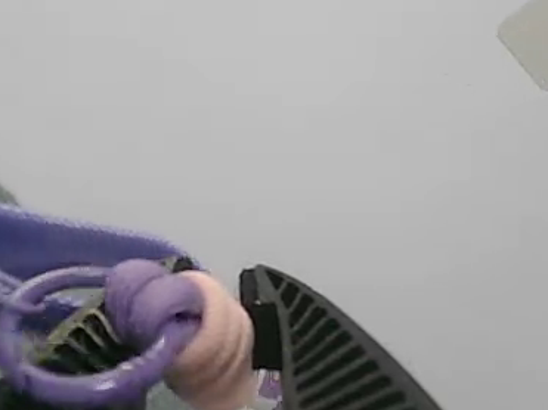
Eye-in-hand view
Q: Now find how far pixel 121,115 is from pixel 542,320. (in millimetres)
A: distance from pixel 542,320 to pixel 121,115 is roughly 314 mm
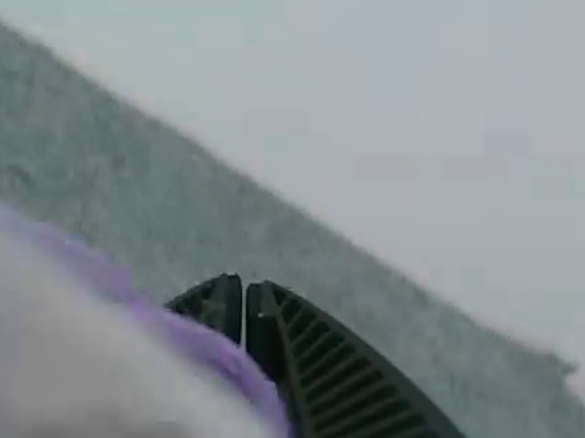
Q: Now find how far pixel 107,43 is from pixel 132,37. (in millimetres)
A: distance from pixel 132,37 to pixel 107,43 is roughly 14 mm
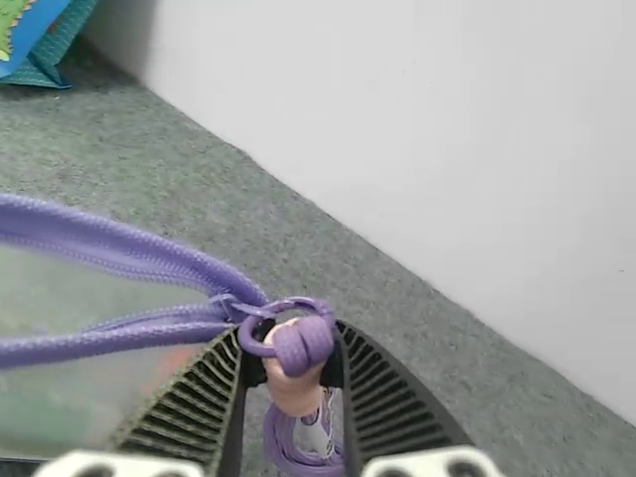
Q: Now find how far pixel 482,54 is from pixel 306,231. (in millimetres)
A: distance from pixel 306,231 to pixel 482,54 is roughly 229 mm
